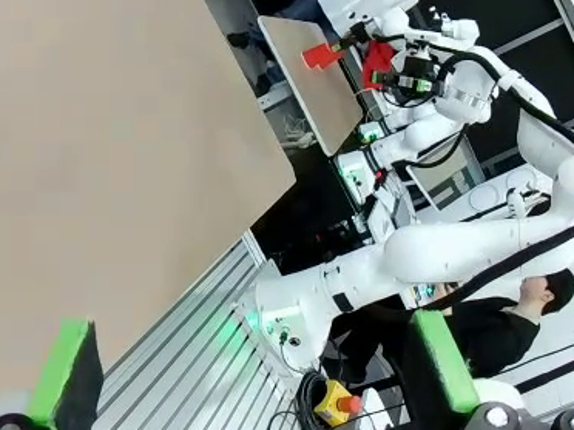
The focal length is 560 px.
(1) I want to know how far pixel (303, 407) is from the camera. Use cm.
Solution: about 109.5 cm
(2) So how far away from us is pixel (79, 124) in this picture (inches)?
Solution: about 24.4 in
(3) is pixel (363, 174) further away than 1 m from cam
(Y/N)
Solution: Y
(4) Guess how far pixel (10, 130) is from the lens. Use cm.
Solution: about 50.9 cm
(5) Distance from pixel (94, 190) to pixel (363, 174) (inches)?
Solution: about 68.9 in
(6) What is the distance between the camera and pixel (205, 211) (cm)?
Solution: about 81.4 cm
